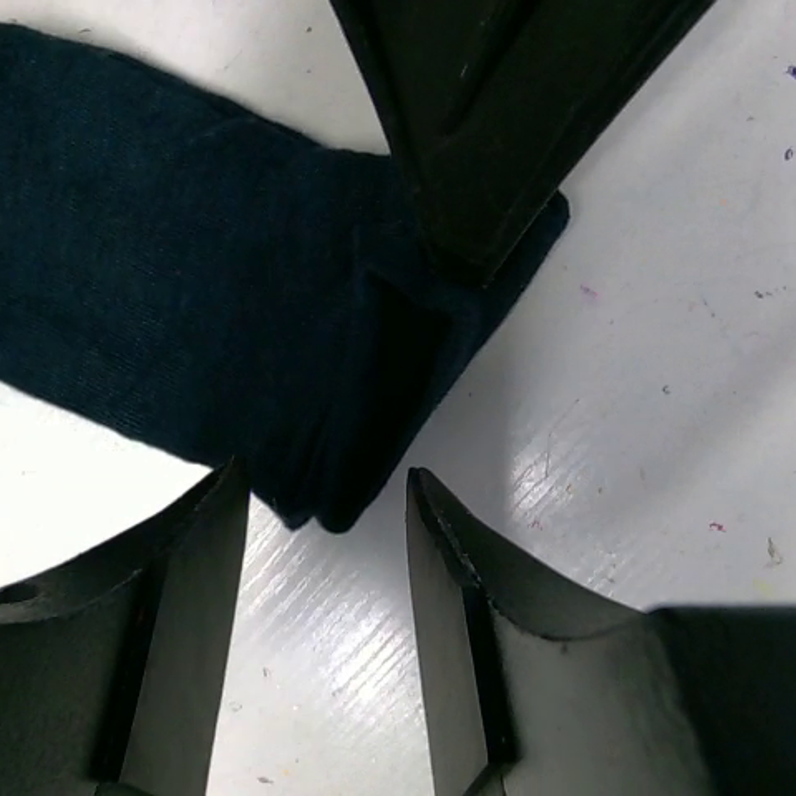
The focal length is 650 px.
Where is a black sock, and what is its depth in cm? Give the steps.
Location: (106, 282)
Edge pixels: (105, 425), (212, 96)
Apparent span = sqrt((212 - 105)^2 + (425 - 96)^2) = 346 px
True span ≈ 8.8 cm
Depth = focal length * true span / apparent span = 650 * 8.8 / 346 = 16.5 cm
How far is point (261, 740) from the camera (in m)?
0.184
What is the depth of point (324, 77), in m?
0.153
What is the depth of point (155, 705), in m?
0.082
